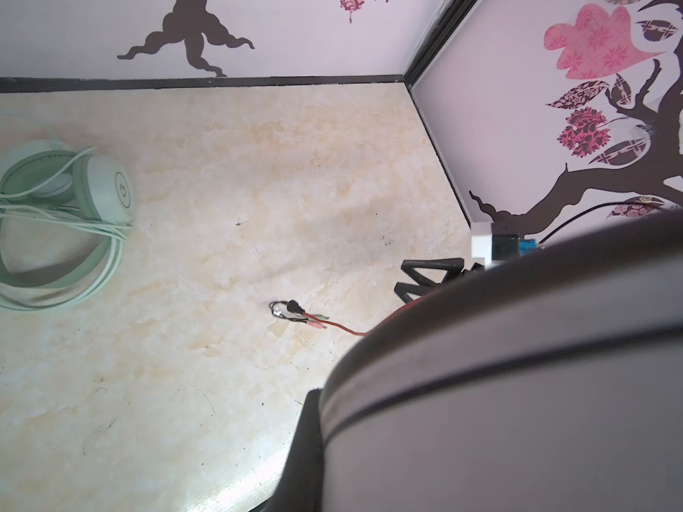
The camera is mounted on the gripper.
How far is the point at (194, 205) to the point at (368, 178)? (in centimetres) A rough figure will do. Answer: 38 centimetres.
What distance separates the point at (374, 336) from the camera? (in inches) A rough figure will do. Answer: 3 inches.
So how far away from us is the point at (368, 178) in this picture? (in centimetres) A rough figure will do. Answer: 68 centimetres.
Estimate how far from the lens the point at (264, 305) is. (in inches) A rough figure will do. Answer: 20 inches.
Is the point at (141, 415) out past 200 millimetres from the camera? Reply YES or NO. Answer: YES.
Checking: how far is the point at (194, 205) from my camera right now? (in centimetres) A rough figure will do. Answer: 51 centimetres.
